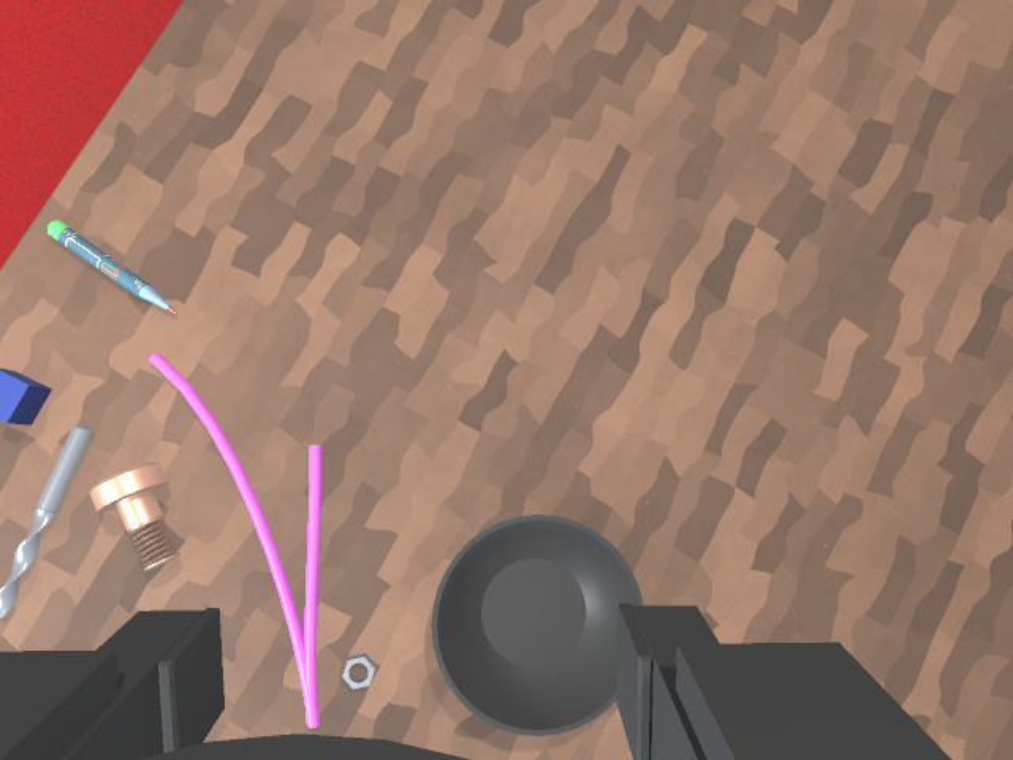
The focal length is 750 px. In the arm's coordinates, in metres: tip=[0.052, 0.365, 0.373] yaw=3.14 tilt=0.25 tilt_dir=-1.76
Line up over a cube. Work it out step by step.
Cube: pixel (21, 398)
Going straight down, the gripper lands at: (452, 517)
Gap right in the image: about -0.237 m
Gap up in the image: about 0.070 m
Image right, in the arm's axes = (cos(yaw), sin(yaw)) = (cos(3.14), sin(3.14)) = (-1.000, 0.002)
Image up, in the arm's axes = (-sin(yaw), cos(yaw)) = (-0.002, -1.000)
Move = gap right * image right + gap up * image up = -0.237 * (-1.000, 0.002) + 0.070 * (-0.002, -1.000) = (0.237, -0.070) m
Goal = tip + move = (0.052, 0.365) + (0.237, -0.070) = (0.289, 0.295) m
Length of the move = sqrt(0.237^2 + (-0.070)^2) = 0.247 m
Already lined up (within 0.02 m)? 0.247 >= 0.02, so no
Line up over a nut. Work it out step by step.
Nut: pixel (352, 678)
Going straight down, the gripper lands at: (452, 517)
Gap right in the image: about -0.057 m
Gap up in the image: about -0.089 m
Image right, in the arm's axes = (cos(yaw), sin(yaw)) = (cos(3.14), sin(3.14)) = (-1.000, 0.002)
Image up, in the arm's axes = (-sin(yaw), cos(yaw)) = (-0.002, -1.000)
Move = gap right * image right + gap up * image up = -0.057 * (-1.000, 0.002) + (-0.089) * (-0.002, -1.000) = (0.057, 0.089) m
Goal = tip + move = (0.052, 0.365) + (0.057, 0.089) = (0.109, 0.454) m
Length of the move = sqrt(0.057^2 + 0.089^2) = 0.106 m
Already lined up (within 0.02 m)? 0.106 >= 0.02, so no
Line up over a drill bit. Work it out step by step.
Drill bit: pixel (45, 512)
Going straight down, the gripper lands at: (452, 517)
Gap right in the image: about -0.229 m
Gap up in the image: about 0.007 m
Image right, in the arm's axes = (cos(yaw), sin(yaw)) = (cos(3.14), sin(3.14)) = (-1.000, 0.002)
Image up, in the arm's axes = (-sin(yaw), cos(yaw)) = (-0.002, -1.000)
Move = gap right * image right + gap up * image up = -0.229 * (-1.000, 0.002) + 0.007 * (-0.002, -1.000) = (0.229, -0.007) m
Goal = tip + move = (0.052, 0.365) + (0.229, -0.007) = (0.281, 0.358) m
Length of the move = sqrt(0.229^2 + (-0.007)^2) = 0.229 m
Already lined up (within 0.02 m)? 0.229 >= 0.02, so no
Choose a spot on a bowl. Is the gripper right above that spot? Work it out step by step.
Bowl: pixel (532, 624)
Going straight down, the gripper lands at: (452, 517)
Gap right in the image: about 0.046 m
Gap up in the image: about -0.062 m
Image right, in the arm's axes = (cos(yaw), sin(yaw)) = (cos(3.14), sin(3.14)) = (-1.000, 0.002)
Image up, in the arm's axes = (-sin(yaw), cos(yaw)) = (-0.002, -1.000)
Move = gap right * image right + gap up * image up = 0.046 * (-1.000, 0.002) + (-0.062) * (-0.002, -1.000) = (-0.046, 0.062) m
Goal = tip + move = (0.052, 0.365) + (-0.046, 0.062) = (0.006, 0.427) m
Length of the move = sqrt((-0.046)^2 + 0.062^2) = 0.077 m
Lined up (within 0.02 m)? 0.077 >= 0.02, so no
